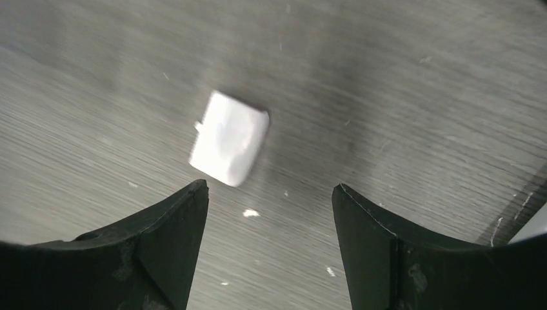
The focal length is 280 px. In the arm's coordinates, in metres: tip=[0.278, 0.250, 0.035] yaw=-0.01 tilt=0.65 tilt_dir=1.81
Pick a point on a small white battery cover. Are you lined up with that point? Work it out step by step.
Small white battery cover: at (232, 128)
Where the gripper would land, going straight down: (276, 174)
Error right in the image: about -0.025 m
Error up in the image: about 0.028 m
Image right, in the arm's axes = (cos(yaw), sin(yaw)) = (cos(-0.01), sin(-0.01)) = (1.000, -0.010)
Image up, in the arm's axes = (-sin(yaw), cos(yaw)) = (0.010, 1.000)
Move = error right * image right + error up * image up = -0.025 * (1.000, -0.010) + 0.028 * (0.010, 1.000) = (-0.025, 0.028) m
Target = tip + move = (0.278, 0.250) + (-0.025, 0.028) = (0.253, 0.278) m
Distance to move = sqrt((-0.025)^2 + 0.028^2) = 0.038 m
Lined up (within 0.02 m)? 0.038 >= 0.02, so no
